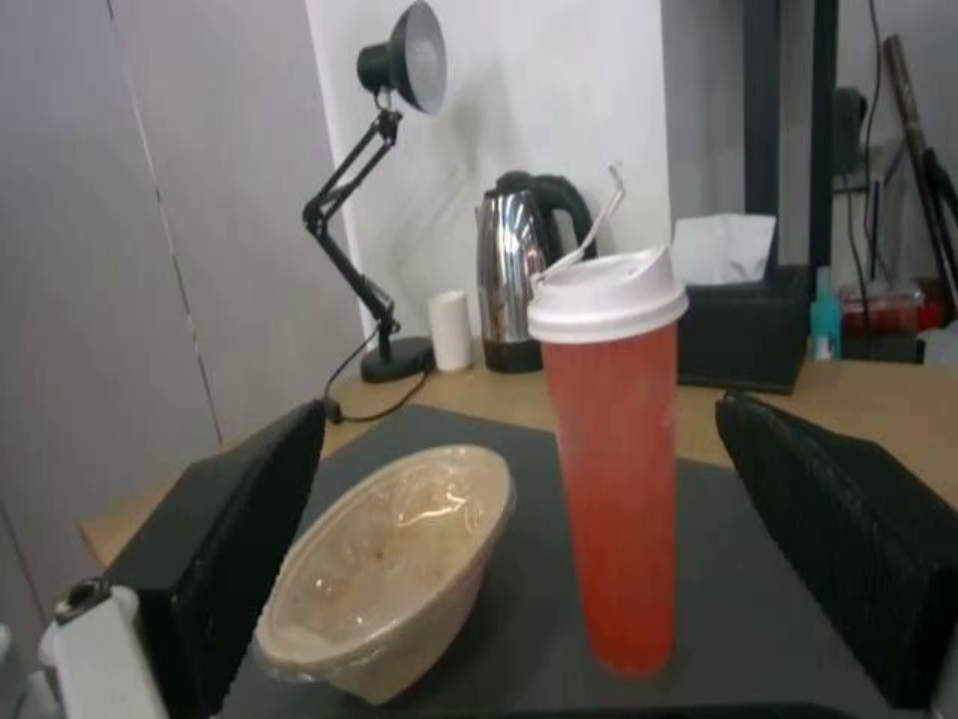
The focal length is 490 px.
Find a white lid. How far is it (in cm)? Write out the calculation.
Pixel: (620, 296)
Edges: (528, 316), (682, 283)
Size in pixels = √((682 − 528)² + (316 − 283)²) = 157 px
True size ≈ 8.4 cm
Distance = focal length × true size ÷ size in pixels = 490 × 8.4 ÷ 157 = 26.2 cm
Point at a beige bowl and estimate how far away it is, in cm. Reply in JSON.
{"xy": [377, 585], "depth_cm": 38.1}
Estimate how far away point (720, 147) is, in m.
0.808
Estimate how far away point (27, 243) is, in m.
0.954
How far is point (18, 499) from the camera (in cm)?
98.3
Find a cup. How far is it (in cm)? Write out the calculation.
Pixel: (450, 331)
Edges: (431, 334), (469, 328)
Size in pixels = √((469 − 431)² + (334 − 328)²) = 38 px
True size ≈ 6.5 cm
Distance = focal length × true size ÷ size in pixels = 490 × 6.5 ÷ 38 = 83.8 cm
